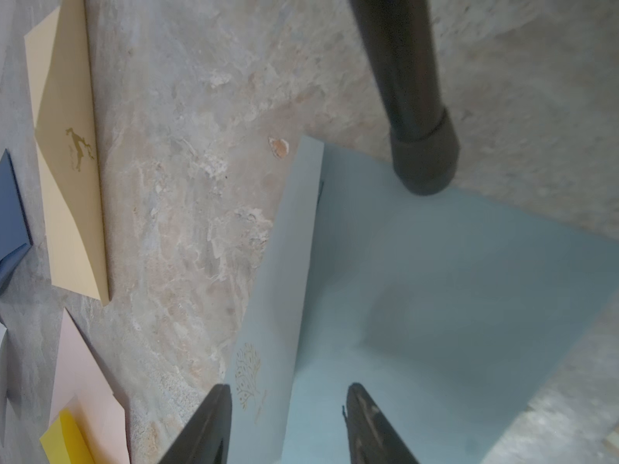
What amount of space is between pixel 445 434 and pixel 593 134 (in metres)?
0.103

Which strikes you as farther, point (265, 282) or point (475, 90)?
point (265, 282)

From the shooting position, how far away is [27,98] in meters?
0.245

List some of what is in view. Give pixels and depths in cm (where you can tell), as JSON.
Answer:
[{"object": "cream envelope", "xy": [66, 209]}, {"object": "gold tree emblem", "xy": [248, 372], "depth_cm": 13.8}, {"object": "light blue envelope", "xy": [468, 289], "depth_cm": 9.6}]

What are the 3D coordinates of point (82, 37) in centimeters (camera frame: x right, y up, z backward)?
(-17.2, 13.8, -18.9)

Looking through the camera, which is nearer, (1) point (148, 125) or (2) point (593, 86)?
(2) point (593, 86)

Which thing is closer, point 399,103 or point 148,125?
point 399,103

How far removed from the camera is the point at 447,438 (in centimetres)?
10.1

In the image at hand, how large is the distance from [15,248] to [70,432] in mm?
212

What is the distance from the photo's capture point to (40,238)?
258mm

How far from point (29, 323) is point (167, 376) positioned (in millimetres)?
277

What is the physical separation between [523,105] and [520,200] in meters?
0.027

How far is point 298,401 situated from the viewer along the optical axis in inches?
5.04

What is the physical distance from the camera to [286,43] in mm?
122

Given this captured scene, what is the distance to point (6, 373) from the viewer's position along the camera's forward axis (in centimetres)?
35.1

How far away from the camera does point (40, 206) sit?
0.251 m

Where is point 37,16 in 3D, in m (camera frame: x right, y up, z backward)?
(-0.246, 0.182, -0.222)

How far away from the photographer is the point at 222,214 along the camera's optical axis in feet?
0.476
